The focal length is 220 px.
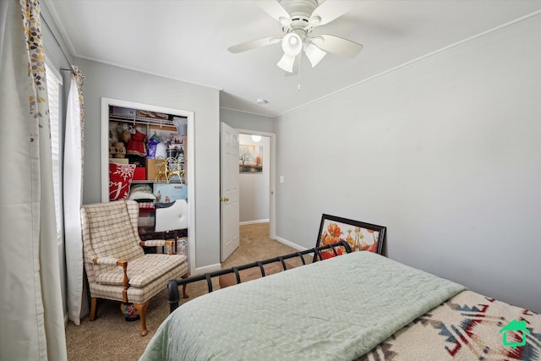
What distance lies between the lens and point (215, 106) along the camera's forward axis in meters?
2.98

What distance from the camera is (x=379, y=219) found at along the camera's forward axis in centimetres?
261

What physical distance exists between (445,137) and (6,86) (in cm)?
288

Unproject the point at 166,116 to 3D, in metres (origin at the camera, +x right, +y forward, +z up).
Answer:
(-1.40, 2.94, 0.87)

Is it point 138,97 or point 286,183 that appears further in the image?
point 286,183

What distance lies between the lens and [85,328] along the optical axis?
6.16ft

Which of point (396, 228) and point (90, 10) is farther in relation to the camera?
point (396, 228)

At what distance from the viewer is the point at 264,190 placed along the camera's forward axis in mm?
6047

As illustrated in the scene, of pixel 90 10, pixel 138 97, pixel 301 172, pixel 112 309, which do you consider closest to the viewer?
pixel 90 10

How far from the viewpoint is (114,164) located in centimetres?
253

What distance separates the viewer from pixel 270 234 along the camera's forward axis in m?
4.48

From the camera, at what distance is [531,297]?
5.35 feet

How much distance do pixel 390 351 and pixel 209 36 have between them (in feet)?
7.73

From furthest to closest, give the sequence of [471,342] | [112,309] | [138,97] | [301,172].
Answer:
[301,172] > [138,97] > [112,309] > [471,342]

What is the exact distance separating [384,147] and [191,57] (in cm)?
232

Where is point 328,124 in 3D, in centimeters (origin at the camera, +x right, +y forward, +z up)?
(86, 325, 83)

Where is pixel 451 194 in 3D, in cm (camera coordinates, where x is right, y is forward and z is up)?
(168, 202, -13)

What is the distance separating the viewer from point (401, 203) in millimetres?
2410

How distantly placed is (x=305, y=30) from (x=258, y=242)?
3.61m

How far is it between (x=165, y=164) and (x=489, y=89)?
3443mm

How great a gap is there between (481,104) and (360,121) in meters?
1.15

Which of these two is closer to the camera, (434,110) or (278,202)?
(434,110)

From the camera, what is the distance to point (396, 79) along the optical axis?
2.42 m
